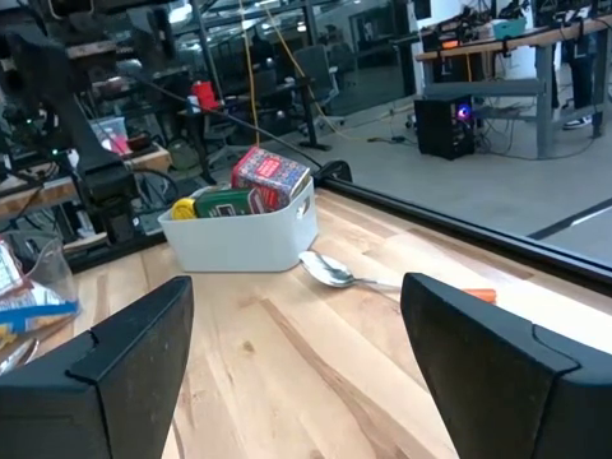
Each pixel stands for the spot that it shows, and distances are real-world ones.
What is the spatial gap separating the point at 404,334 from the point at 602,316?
151 mm

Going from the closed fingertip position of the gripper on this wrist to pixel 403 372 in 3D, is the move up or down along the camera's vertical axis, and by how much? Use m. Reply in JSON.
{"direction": "down", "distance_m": 0.094}

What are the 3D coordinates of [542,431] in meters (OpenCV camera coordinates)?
(0.037, 0.032, 0.068)

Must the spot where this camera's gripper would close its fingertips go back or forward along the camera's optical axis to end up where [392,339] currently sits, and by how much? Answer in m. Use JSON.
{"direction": "forward", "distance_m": 0.261}

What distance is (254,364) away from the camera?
1.228 ft

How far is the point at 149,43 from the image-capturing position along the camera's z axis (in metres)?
0.405

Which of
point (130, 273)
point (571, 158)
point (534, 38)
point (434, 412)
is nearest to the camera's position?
point (434, 412)

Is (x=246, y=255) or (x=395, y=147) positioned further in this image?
(x=395, y=147)

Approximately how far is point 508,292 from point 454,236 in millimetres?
125

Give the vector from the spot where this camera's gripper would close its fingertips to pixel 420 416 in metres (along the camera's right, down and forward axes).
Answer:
(0.078, 0.111, 0.185)

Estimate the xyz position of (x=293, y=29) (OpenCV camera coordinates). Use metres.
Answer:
(-0.142, -2.215, 4.591)

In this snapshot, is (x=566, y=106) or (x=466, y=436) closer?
(x=466, y=436)

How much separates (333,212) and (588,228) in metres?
2.105

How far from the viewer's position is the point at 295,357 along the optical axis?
0.372 m

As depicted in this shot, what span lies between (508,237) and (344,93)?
4.949 m

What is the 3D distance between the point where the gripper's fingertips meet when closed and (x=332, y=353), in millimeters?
275

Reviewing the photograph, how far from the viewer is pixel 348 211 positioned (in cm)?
66.5

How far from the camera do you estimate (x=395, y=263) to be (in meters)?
0.487

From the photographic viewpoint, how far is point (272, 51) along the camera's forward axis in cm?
458.3

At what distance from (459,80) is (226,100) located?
240.5cm

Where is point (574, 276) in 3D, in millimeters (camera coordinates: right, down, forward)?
(243, 42, 399)

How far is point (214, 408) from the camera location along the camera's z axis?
33.2cm

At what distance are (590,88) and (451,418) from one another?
4059mm

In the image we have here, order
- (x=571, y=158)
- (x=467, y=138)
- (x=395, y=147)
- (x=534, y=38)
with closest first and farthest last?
(x=534, y=38) → (x=571, y=158) → (x=467, y=138) → (x=395, y=147)

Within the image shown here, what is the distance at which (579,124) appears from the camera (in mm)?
3805

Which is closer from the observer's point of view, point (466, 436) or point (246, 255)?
point (466, 436)

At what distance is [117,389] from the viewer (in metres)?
0.061
